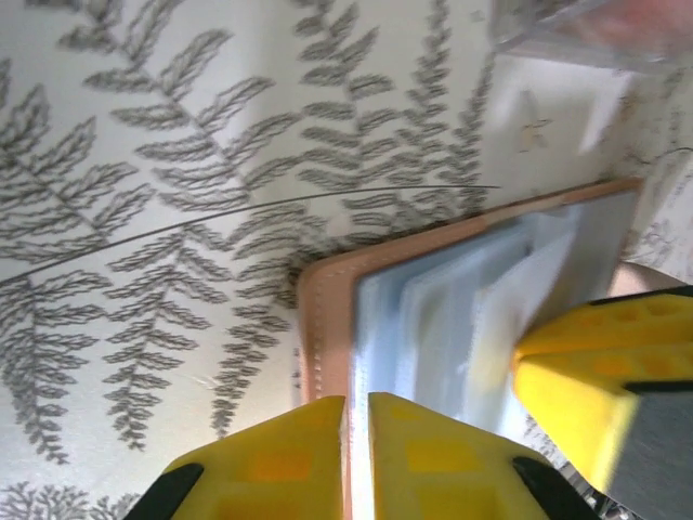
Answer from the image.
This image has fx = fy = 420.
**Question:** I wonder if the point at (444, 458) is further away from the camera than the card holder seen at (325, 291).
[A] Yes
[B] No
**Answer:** B

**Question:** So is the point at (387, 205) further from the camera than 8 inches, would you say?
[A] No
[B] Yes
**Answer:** A

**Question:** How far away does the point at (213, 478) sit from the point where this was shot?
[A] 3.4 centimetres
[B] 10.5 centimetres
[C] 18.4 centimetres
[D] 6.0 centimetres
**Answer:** D

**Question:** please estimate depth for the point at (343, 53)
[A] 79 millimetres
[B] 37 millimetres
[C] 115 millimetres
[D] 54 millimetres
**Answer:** A

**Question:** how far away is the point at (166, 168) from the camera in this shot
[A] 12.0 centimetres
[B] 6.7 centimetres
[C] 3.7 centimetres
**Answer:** B

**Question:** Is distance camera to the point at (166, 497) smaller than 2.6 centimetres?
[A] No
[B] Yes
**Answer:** A

